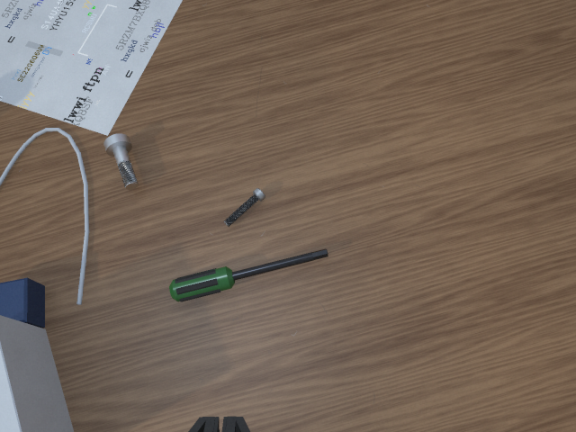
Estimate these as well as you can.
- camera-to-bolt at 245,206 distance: 36.6 centimetres
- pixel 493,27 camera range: 41.4 centimetres
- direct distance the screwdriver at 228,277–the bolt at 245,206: 5.4 centimetres
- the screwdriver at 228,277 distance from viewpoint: 34.0 centimetres
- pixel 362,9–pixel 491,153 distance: 16.0 centimetres
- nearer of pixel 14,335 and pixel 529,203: Pixel 14,335
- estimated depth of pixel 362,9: 42.9 centimetres
